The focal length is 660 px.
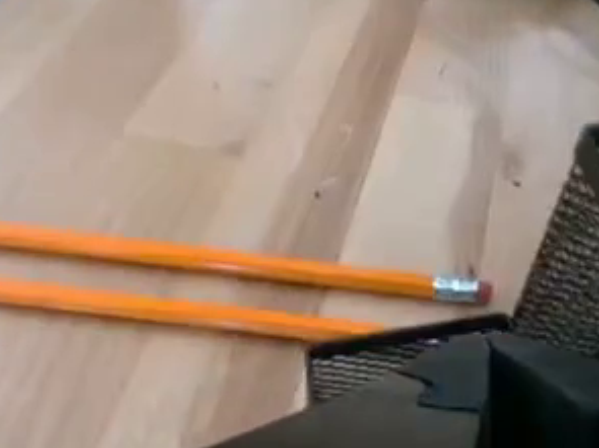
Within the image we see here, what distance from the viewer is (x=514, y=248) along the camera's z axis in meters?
0.222

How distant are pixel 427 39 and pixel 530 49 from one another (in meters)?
0.050

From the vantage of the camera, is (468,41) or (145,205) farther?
(468,41)

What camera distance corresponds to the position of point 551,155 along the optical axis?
0.827 feet

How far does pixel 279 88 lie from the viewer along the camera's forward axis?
0.280 meters

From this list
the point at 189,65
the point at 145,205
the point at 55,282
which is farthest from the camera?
the point at 189,65

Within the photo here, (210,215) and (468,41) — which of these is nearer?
(210,215)

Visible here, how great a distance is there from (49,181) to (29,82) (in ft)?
0.190

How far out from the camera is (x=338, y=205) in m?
0.237

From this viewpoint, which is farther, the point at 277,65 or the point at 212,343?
the point at 277,65

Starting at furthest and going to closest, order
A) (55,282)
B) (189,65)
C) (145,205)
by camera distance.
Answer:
1. (189,65)
2. (145,205)
3. (55,282)

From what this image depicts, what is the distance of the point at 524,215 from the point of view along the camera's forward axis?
232 millimetres

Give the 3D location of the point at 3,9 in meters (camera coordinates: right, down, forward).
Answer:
(-0.127, -0.094, 0.316)

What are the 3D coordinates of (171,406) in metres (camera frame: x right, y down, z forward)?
(-0.035, 0.051, 0.190)

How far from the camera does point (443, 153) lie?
0.254 metres

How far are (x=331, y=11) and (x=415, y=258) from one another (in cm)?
15.1

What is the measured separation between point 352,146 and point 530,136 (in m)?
0.074

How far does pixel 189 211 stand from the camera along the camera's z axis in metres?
0.237

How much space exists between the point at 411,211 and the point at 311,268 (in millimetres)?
46

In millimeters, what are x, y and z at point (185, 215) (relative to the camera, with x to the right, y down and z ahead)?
(-37, -3, 235)

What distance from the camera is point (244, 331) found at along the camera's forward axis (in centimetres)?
20.3

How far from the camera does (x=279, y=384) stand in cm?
19.3

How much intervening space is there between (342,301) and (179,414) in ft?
0.192
